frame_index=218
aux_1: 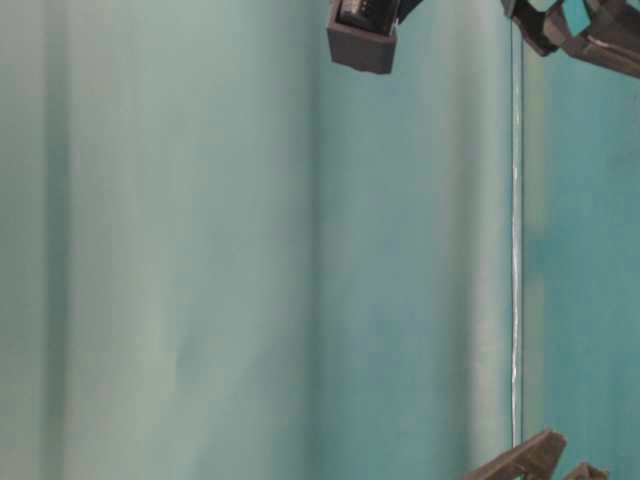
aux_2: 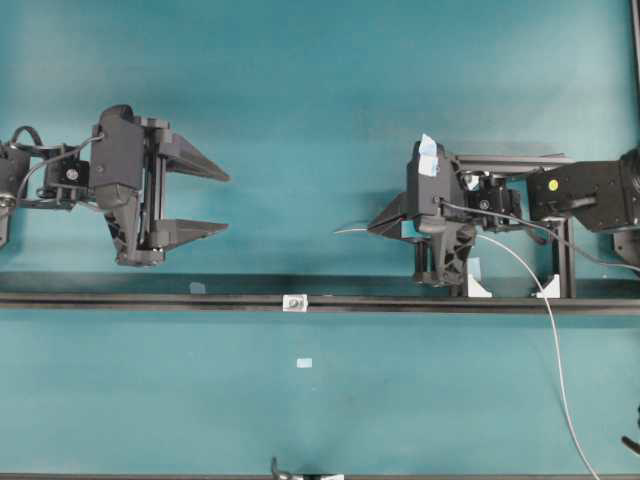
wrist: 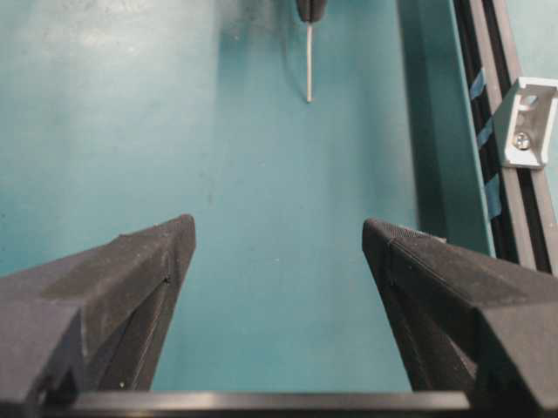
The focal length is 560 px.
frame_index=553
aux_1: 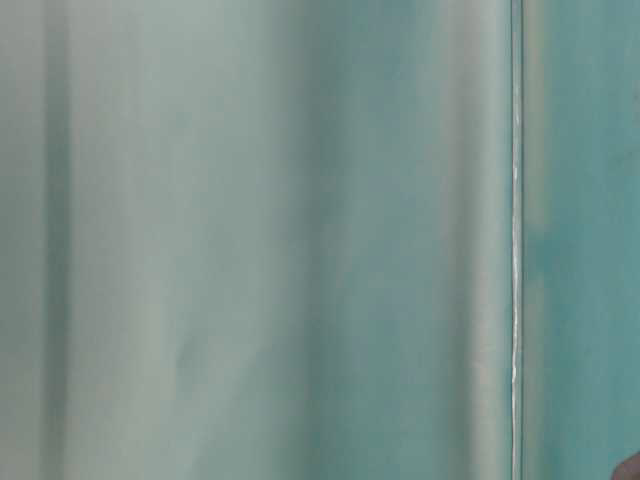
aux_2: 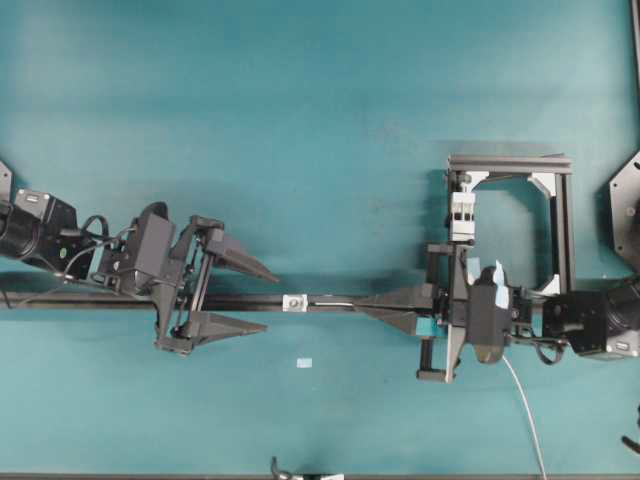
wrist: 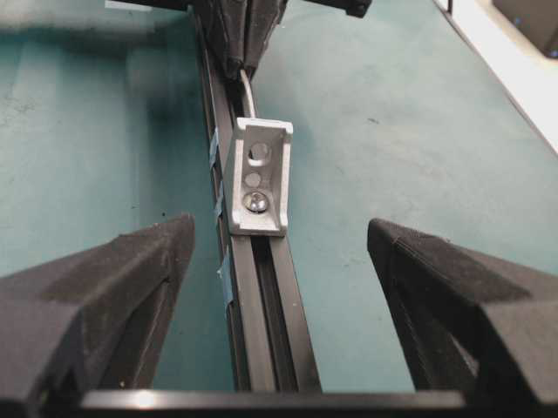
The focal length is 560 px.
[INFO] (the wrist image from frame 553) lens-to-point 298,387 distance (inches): 5.6
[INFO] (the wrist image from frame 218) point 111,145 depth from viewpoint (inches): 11.0
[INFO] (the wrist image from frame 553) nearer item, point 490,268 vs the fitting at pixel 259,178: point 490,268
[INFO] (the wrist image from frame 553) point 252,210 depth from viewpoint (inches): 7.2
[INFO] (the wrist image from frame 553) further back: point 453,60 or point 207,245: point 453,60
